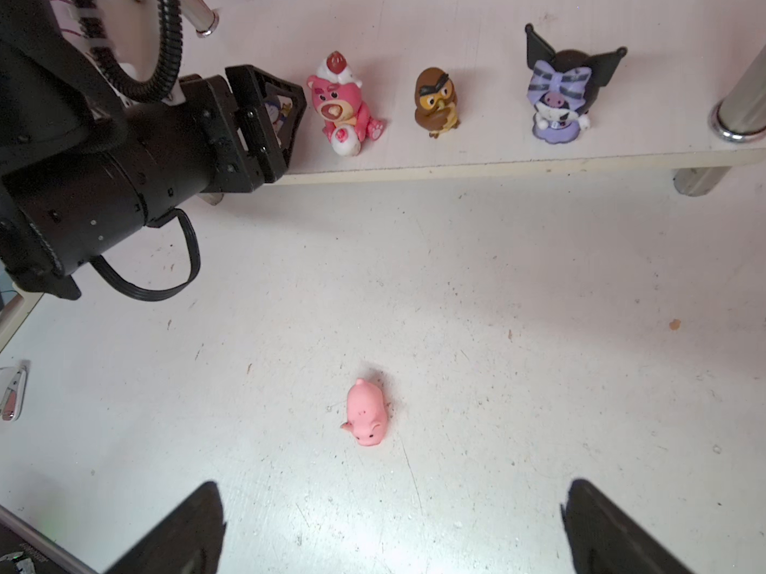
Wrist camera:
Looking from the camera, should the label 'the dark horned figurine near [558, 93] is on the right of the loose pig' be rejected?
no

To push the pink bear toward the dark horned figurine near [558, 93], which side of the pink bear does my hand go on, left or right, from the camera's view?
left

Once the picture is rotated 180 degrees, which would have the smaller top-origin y pixel value, the dark horned figurine near [558, 93] or the loose pig?
the loose pig

Rotating the picture 90 degrees counterclockwise, which would sit farther right, the loose pig or the brown figurine near [436, 101]?
the loose pig

